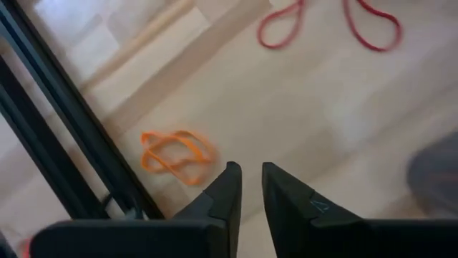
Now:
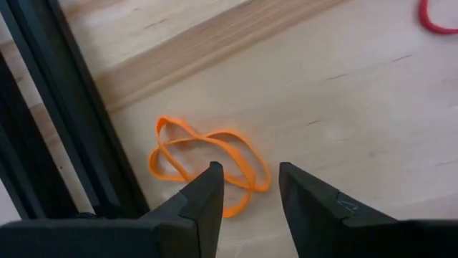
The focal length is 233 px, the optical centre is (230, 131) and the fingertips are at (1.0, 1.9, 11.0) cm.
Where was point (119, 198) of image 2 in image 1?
[126, 185]
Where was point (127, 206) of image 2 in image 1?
[134, 190]
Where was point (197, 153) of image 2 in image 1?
[167, 148]
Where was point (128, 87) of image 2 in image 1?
[122, 122]
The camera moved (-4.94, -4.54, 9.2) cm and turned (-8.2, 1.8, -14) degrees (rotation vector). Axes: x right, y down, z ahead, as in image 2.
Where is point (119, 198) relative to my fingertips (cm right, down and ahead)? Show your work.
Match in image 1: (126, 185)
Lens distortion: small
Corrected for the turn = (126, 185) rotated by (8.2, -1.8, 14) degrees = (113, 124)
Shift in y = 124 − 198 = -74 px
Pixels from centre = 124 − 131 = -7 px
Depth = (focal length × move down − pixels from centre × move ahead) ÷ shift = (233 × (-4.54) − (-7) × 9.2) ÷ (-74) = (-1057.82 − (-64.4)) ÷ (-74) = -993.42 ÷ (-74) = 13.4 cm
Right of the camera ≈ -6.6 cm
Down from the camera ≈ 3.9 cm
From the fingertips = (right, down, depth) − fingertips = (-6.6, 3.9, 13.4) − (1.0, 1.9, 11.0) = (-7.6, 2.0, 2.4) cm
Between the fingers? no
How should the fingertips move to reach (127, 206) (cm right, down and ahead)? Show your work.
Match in image 1: (134, 190)
Lens distortion: small
Corrected for the turn = (134, 190) rotated by (8.2, -1.8, 14) degrees = (120, 131)
Shift in y = 131 − 206 = -75 px
Pixels from centre = 131 − 131 = 0 px
Depth = (focal length × move down − pixels from centre × move ahead) ÷ shift = (233 × (-4.54) − 0 × 9.2) ÷ (-75) = (-1057.82 − 0) ÷ (-75) = -1057.82 ÷ (-75) = 14.1 cm
Right of the camera = (x − centre x) × depth ÷ focal length = (127 − 230) × 14.1 ÷ 233 = -6.2 cm
Down from the camera = (y − centre y) × depth ÷ focal length = (206 − 131) × 14.1 ÷ 233 = 4.5 cm
From the fingertips = (right, down, depth) − fingertips = (-6.2, 4.5, 14.1) − (1.0, 1.9, 11.0) = (-7.2, 2.6, 3.1) cm
Between the fingers? no
